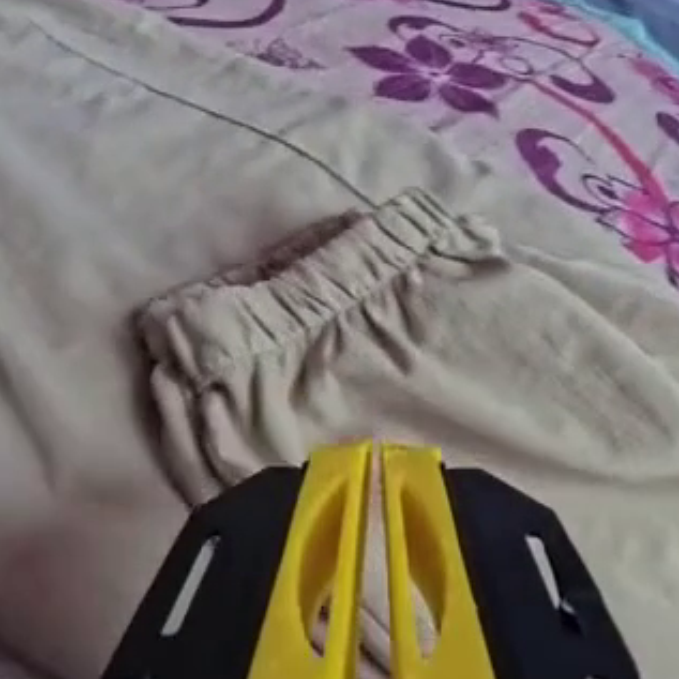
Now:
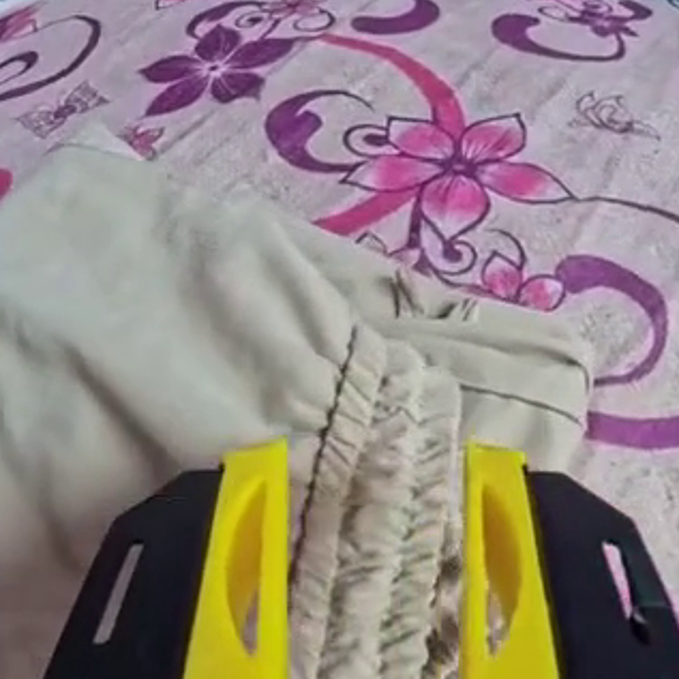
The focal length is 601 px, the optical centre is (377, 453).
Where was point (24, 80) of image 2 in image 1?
[199, 14]
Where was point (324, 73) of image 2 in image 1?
[545, 117]
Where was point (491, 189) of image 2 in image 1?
out of view
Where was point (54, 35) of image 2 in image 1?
out of view
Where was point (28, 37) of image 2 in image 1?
out of view
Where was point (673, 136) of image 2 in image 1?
out of view
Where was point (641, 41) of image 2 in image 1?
out of view
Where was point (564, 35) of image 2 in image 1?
out of view
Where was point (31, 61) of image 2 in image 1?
out of view
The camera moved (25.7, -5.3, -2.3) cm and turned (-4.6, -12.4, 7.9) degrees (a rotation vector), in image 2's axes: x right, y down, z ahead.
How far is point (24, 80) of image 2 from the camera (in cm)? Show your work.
Match in image 1: (199, 14)
Lens distortion: too large to triangulate
Depth by eye ≈ 51.6 cm
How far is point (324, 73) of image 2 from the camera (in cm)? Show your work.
Match in image 1: (545, 117)
Lens distortion: too large to triangulate
Depth by eye ≈ 45.8 cm
